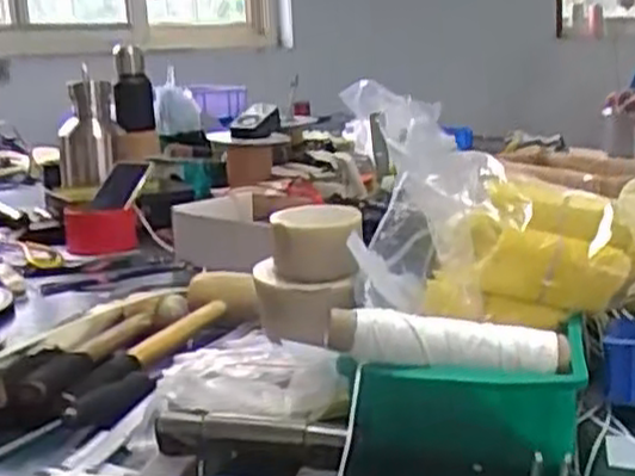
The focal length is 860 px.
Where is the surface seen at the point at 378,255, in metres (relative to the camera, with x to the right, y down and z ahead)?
(0.051, 0.015, 0.714)

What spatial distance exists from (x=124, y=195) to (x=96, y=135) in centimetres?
18.4

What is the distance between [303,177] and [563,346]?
0.907 m

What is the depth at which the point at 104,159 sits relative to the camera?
1.505 metres

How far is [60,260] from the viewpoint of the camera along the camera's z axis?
122.4 centimetres

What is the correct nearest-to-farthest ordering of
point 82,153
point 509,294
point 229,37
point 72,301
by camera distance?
point 509,294 → point 72,301 → point 82,153 → point 229,37

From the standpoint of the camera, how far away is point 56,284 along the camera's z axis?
1116 millimetres

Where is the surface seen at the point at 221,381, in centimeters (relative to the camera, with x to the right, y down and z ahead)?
(-7.3, 10.9, 66.0)

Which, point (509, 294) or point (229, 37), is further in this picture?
point (229, 37)

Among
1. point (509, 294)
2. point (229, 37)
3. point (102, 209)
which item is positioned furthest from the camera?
point (229, 37)

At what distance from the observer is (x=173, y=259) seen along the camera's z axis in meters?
1.184

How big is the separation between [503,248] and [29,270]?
0.738 meters

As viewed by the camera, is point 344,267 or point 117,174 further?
point 117,174

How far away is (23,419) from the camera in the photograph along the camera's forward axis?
2.317ft

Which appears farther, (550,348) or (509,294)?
(509,294)

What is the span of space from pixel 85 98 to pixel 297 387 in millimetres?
945

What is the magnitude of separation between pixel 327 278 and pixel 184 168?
2.658ft

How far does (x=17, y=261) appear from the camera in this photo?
1.202m

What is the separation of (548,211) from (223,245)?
0.554 meters

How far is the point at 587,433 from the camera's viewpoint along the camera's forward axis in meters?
0.660

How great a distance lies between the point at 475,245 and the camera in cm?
68.7

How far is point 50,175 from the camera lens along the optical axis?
5.333 ft

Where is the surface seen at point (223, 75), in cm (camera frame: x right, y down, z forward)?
(-25.6, -44.6, 239.0)
